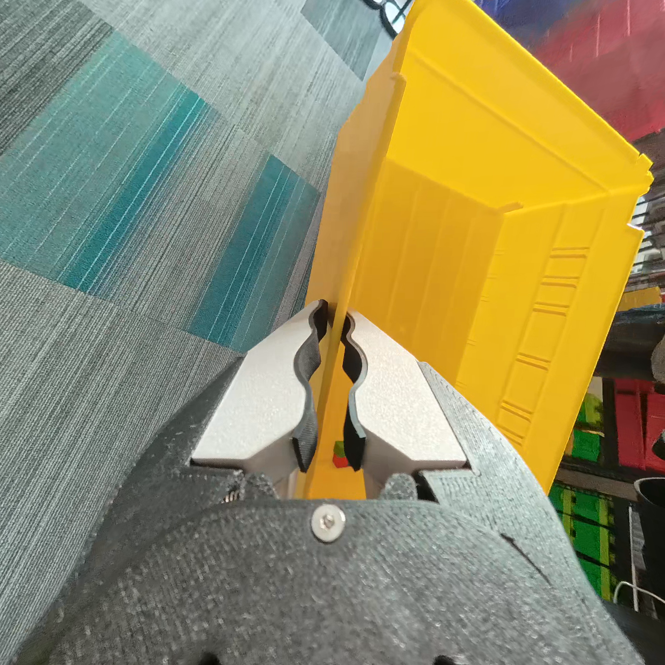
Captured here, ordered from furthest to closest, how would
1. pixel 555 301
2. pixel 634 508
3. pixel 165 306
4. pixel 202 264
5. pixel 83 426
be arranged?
pixel 634 508
pixel 202 264
pixel 165 306
pixel 83 426
pixel 555 301

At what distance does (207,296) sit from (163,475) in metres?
1.108

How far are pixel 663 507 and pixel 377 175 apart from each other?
616 mm

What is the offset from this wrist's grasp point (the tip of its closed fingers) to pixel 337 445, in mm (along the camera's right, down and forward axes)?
(5, 119, 104)

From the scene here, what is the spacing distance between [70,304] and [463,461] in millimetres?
1134

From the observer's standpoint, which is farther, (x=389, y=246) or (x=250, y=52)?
(x=250, y=52)

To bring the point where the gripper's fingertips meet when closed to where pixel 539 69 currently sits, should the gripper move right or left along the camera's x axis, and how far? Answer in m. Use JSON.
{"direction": "right", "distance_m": 0.111}

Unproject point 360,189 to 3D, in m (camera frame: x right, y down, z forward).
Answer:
(0.012, -0.063, 0.123)

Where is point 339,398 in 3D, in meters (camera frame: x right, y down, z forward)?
(0.006, 0.060, 0.254)

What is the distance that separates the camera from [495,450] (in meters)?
0.067

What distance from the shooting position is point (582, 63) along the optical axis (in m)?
1.228

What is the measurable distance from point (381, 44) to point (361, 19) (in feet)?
0.609

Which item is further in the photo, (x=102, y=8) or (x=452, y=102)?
(x=102, y=8)

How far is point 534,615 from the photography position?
0.132 ft

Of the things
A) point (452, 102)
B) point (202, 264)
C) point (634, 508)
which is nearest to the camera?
point (452, 102)

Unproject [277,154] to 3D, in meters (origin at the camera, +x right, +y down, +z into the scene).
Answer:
(-0.261, -0.838, 1.318)

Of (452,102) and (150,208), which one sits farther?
(150,208)

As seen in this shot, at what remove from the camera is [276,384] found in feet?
0.279

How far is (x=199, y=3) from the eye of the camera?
1190 millimetres

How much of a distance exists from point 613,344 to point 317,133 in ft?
5.913

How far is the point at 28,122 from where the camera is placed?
32.93 inches

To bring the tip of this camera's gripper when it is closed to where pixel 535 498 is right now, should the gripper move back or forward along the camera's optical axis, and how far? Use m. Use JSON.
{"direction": "back", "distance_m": 0.095}

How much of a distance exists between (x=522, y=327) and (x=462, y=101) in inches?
6.91

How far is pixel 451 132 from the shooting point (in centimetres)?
19.1

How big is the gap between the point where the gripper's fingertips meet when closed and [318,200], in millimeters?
1435

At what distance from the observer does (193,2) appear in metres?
1.172

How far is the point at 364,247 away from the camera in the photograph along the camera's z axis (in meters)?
0.221
